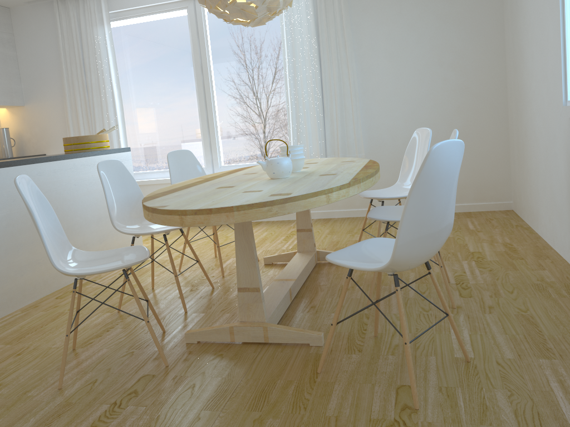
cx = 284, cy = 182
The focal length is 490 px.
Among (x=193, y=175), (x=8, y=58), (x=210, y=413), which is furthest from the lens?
(x=8, y=58)

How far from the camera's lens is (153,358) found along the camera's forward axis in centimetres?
227

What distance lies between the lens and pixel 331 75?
16.2 ft

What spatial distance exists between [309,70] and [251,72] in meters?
0.71

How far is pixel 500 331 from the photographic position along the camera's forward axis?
220 centimetres

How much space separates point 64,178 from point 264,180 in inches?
73.4

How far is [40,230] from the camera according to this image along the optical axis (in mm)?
2010

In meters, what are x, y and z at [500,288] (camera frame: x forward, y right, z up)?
(2.72, 1.19, -0.59)

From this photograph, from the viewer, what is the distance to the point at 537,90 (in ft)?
11.5

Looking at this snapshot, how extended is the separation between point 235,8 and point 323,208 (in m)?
2.91

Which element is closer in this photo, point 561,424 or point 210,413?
point 561,424

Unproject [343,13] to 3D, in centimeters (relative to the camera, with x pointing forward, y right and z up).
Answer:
(482, 57, 165)

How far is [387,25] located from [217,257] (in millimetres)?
2762

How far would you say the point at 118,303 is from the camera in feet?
9.63

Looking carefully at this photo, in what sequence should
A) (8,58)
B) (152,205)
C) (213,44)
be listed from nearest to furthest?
(152,205)
(213,44)
(8,58)

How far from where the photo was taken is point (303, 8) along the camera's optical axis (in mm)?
4909

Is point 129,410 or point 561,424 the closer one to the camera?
point 561,424

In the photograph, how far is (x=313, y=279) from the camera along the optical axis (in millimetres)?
3185

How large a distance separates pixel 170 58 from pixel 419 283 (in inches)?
152

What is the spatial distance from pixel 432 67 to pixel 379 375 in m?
3.54

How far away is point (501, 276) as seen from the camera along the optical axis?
2909mm

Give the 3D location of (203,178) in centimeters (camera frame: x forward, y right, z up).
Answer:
(306, -51, 2)

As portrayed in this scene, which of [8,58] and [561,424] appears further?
[8,58]
